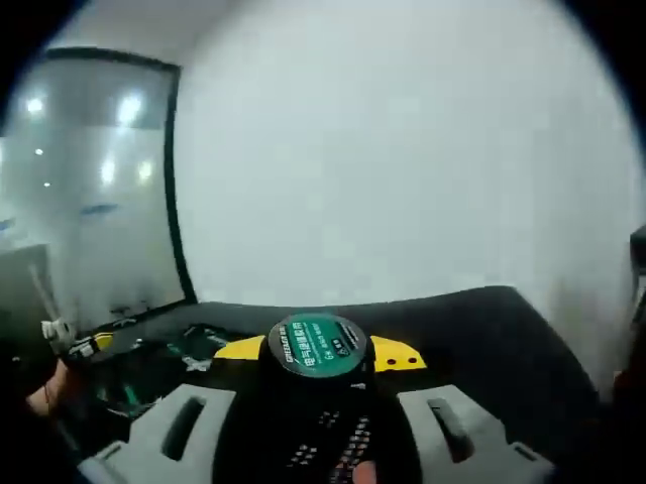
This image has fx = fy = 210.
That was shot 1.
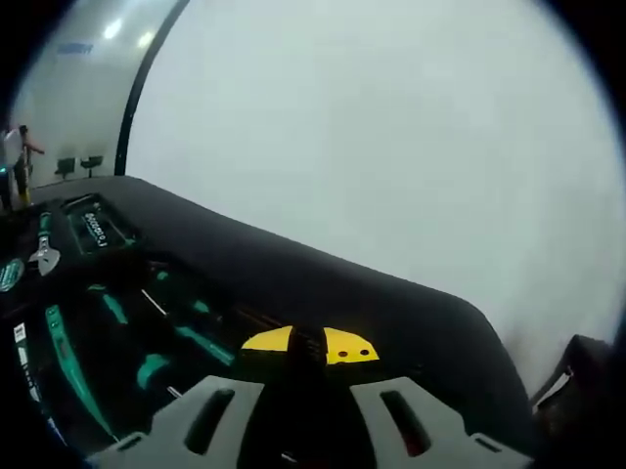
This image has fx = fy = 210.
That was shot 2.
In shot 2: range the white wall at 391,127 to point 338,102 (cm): 10.0
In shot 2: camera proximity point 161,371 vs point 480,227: point 161,371
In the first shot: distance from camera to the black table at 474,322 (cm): 25.5
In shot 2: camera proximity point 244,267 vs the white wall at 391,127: point 244,267
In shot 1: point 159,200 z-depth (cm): 85.4
